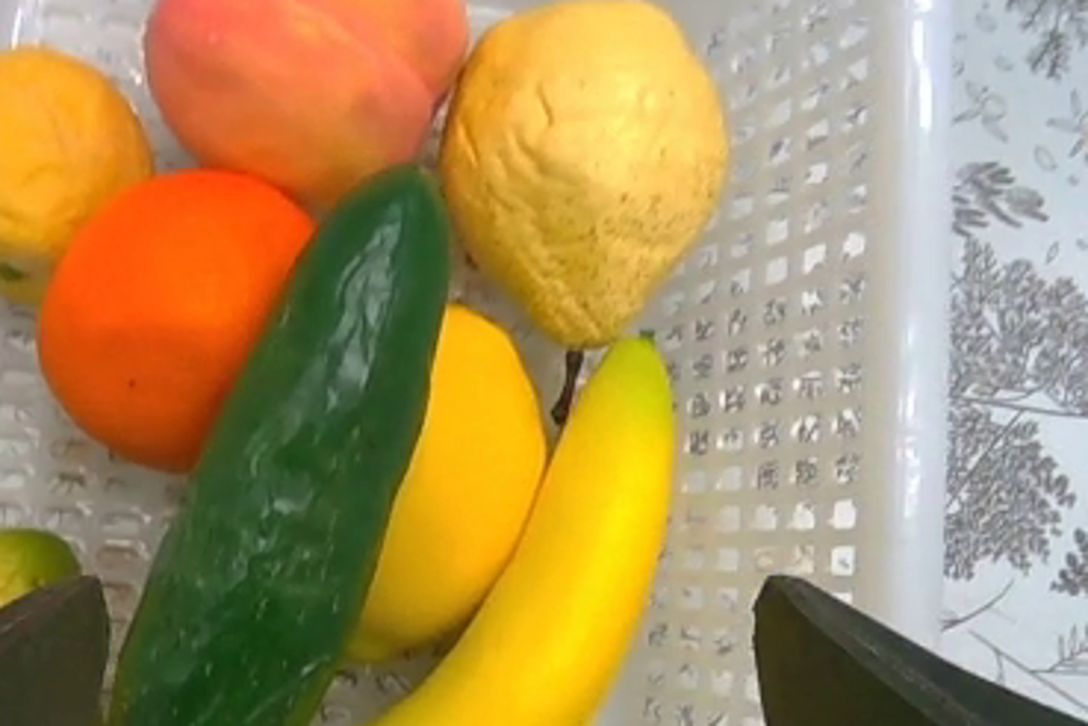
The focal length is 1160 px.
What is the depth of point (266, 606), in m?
0.229
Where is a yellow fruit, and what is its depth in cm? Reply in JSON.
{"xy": [585, 163], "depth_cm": 27.2}
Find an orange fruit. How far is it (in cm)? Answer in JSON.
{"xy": [172, 275], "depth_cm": 25.4}
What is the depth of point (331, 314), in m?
0.235
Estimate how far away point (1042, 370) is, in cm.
37.2
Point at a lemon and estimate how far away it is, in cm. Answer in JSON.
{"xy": [28, 137], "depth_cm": 26.8}
